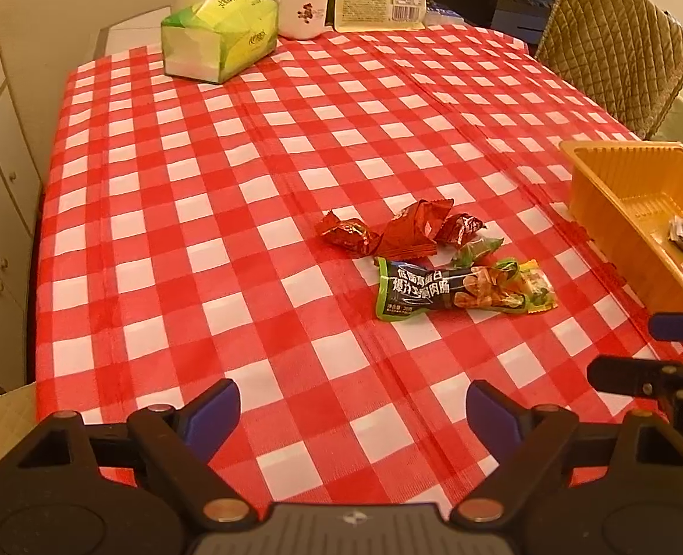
Operator: please estimate depth for the spot at pixel (309,147)
Robot: Around 16.0 in
Operator: Which is the more faraway one, the spot at pixel (423,402) or the spot at pixel (507,233)?
Robot: The spot at pixel (507,233)
Operator: Check whether the spot at pixel (106,163) lies at a greater depth than the spot at pixel (576,99). Write 1 for yes and 0 for no.
Robot: 0
Operator: How far away does the spot at pixel (278,472) sit from the point where this was shot?
Robot: Around 8.5 in
Operator: Say how far the spot at pixel (507,233) is from the spot at pixel (423,402).
Robot: Around 7.2 in
